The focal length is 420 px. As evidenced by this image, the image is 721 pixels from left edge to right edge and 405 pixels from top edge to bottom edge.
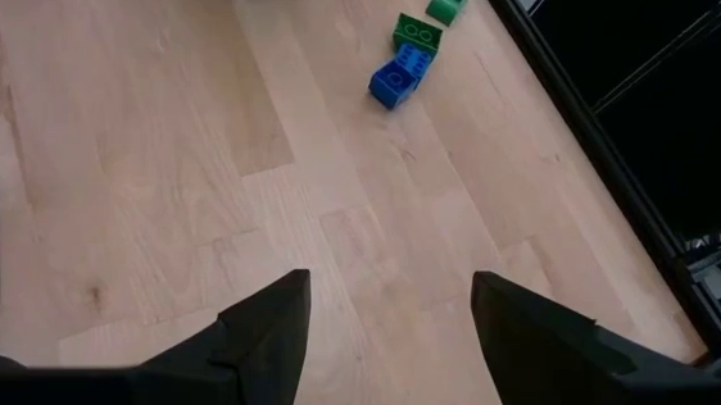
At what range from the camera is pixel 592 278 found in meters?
0.376

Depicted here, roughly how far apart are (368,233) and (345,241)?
21 mm

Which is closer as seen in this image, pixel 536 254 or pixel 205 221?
pixel 205 221

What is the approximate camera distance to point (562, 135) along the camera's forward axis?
0.444 meters

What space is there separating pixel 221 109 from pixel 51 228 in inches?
5.97

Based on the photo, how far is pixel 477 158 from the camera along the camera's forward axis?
1.314 feet

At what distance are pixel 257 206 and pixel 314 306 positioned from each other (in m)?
0.089

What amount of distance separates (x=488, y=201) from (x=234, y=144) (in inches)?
9.03

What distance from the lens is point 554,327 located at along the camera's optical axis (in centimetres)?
7.3

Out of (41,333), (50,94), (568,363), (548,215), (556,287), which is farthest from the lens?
(548,215)

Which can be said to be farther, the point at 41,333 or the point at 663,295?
the point at 663,295

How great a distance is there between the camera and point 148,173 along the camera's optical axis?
312mm

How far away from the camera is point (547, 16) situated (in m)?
1.631

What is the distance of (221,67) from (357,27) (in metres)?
0.148

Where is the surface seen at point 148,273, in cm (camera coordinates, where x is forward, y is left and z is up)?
(28.3, 14.6, -4.9)

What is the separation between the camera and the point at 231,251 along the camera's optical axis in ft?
0.997

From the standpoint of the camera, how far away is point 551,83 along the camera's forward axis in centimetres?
46.1

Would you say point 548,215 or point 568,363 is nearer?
point 568,363

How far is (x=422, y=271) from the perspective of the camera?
33.6 centimetres

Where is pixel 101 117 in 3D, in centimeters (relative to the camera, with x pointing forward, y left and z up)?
(32.1, 20.1, 6.6)

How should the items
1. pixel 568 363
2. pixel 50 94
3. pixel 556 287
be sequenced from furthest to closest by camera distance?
pixel 556 287 → pixel 50 94 → pixel 568 363

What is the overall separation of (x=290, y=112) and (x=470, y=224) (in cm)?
18.7

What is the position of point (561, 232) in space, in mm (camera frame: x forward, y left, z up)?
(390, -189, -28)
